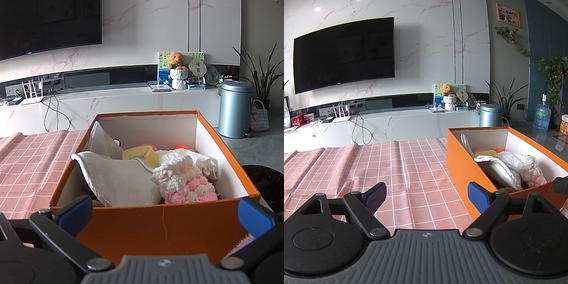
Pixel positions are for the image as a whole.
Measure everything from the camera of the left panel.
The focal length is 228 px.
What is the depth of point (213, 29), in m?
1.768
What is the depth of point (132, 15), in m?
1.618
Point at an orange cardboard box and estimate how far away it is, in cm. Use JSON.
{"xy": [158, 231], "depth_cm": 21.7}
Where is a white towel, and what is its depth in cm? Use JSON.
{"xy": [115, 179], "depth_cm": 28.4}
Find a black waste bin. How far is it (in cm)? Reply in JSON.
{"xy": [270, 185], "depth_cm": 79.9}
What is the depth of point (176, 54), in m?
1.727
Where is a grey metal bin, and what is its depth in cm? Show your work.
Pixel: (235, 110)
Edge pixels: (232, 138), (237, 81)
Size in the image = √((237 - 232)² + (138 - 81)²) = 57 px
Physical size ≈ 43.1 cm
Distance = focal length · physical size / size in the image = 228 · 43.1 / 57 = 172.4 cm
